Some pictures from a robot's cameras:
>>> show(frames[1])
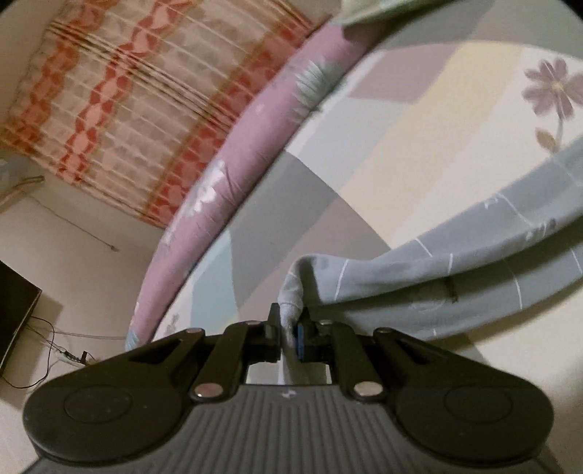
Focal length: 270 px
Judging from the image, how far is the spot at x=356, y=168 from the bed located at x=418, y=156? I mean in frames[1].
10.0 centimetres

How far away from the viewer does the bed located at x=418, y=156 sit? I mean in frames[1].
26.5 centimetres

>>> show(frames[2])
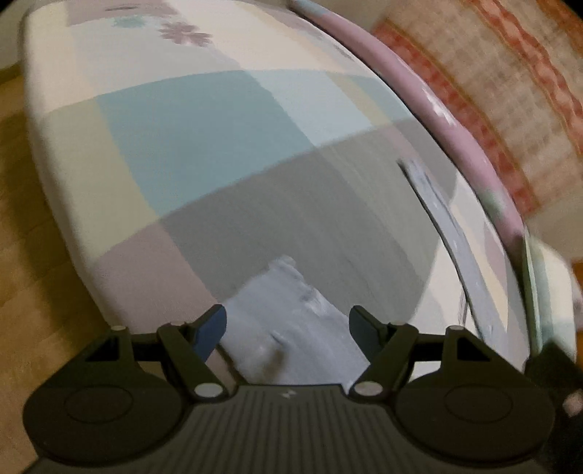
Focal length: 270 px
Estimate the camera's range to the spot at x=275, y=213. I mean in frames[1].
48.1 centimetres

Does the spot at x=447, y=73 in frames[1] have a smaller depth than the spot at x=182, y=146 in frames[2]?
no

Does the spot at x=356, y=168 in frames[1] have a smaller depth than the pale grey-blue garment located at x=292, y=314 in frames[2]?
no

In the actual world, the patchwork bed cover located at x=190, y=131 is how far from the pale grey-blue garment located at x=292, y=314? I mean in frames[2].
19.1 centimetres

